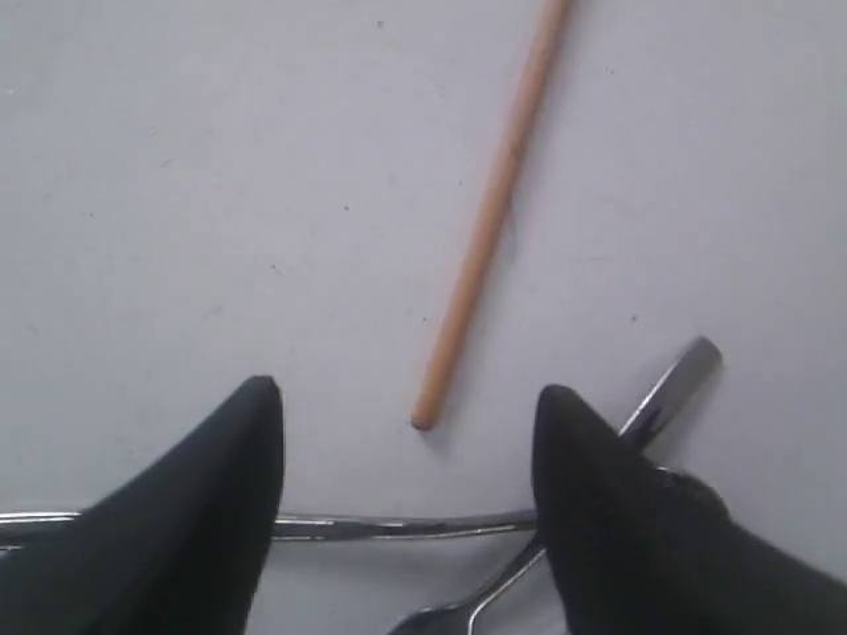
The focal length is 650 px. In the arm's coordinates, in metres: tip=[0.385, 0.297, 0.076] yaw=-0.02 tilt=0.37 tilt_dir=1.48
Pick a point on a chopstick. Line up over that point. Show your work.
Chopstick: at (492, 211)
Spot straight below the gripper: (408, 402)
Gap right in the image ~ 0.024 m
Gap up in the image ~ 0.054 m
Image right, in the arm's axes = (cos(yaw), sin(yaw)) = (cos(-0.02), sin(-0.02)) = (1.000, -0.020)
Image up, in the arm's axes = (-sin(yaw), cos(yaw)) = (0.020, 1.000)
Move = gap right * image right + gap up * image up = 0.024 * (1.000, -0.020) + 0.054 * (0.020, 1.000) = (0.025, 0.054) m
Goal = tip + move = (0.385, 0.297) + (0.025, 0.054) = (0.410, 0.351) m
Distance to move = sqrt(0.025**2 + 0.054**2) = 0.060 m
Lined up already (within 0.02 m)? 0.060 >= 0.02, so no
